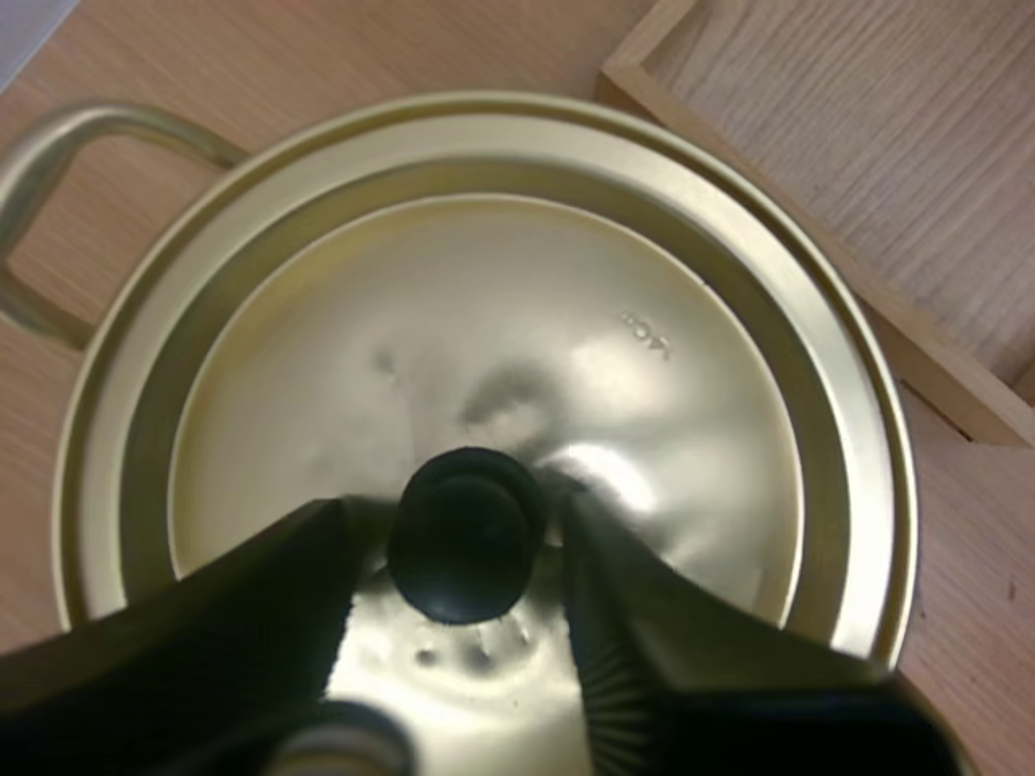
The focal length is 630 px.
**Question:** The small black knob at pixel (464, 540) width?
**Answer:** About 25 mm.

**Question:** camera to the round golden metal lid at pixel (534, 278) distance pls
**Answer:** About 127 mm.

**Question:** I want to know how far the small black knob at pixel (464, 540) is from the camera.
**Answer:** About 108 mm.

